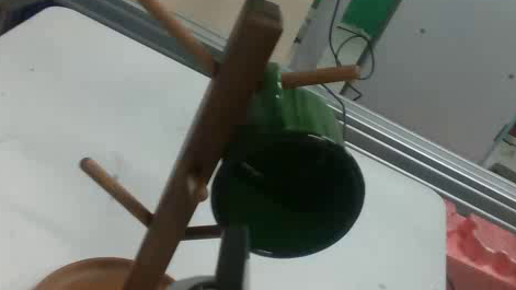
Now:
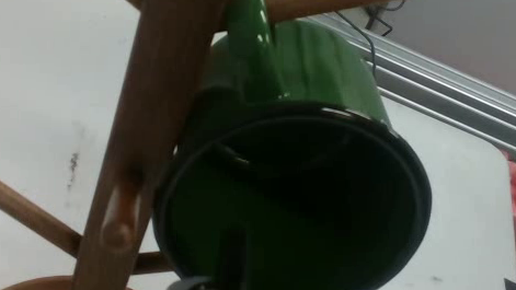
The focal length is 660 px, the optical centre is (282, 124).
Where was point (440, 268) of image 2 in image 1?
[386, 279]
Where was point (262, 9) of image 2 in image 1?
[279, 83]
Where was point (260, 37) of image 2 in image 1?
[277, 97]
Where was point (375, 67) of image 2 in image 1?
[345, 125]
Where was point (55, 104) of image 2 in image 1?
[98, 138]
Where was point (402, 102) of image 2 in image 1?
[365, 155]
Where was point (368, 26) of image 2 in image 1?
[342, 92]
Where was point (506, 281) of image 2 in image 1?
out of view
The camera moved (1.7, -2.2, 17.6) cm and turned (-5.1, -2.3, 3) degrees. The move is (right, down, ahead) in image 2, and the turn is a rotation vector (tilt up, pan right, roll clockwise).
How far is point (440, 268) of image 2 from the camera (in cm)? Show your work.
Same point in image 1: (386, 279)
Lens distortion: small
With the camera's turn undone = (386, 279) rotated by (5.1, 2.3, -3) degrees = (418, 213)
Disparity in y = 213 - 268 = -55 px
Pixels from centre = 213 - 124 = 89 px
Depth = (focal length * move down - pixels from centre * move ahead) / disparity = (660 * (-2.2) - 89 * 17.6) / (-55) = (-1452 - 1566.4) / (-55) = -3018.4 / (-55) = 54.9 cm
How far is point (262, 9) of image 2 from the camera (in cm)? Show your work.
Same point in image 1: (279, 83)
Lens distortion: small
With the camera's turn undone = (279, 83) rotated by (5.1, 2.3, -3) degrees = (302, 23)
Disparity in x = 302 - 262 = 40 px
Pixels from centre = 302 - 282 = 20 px
Depth = (focal length * move right - pixels from centre * move ahead) / disparity = (660 * 1.7 - 20 * 17.6) / 40 = (1122 - 352) / 40 = 770 / 40 = 19.2 cm
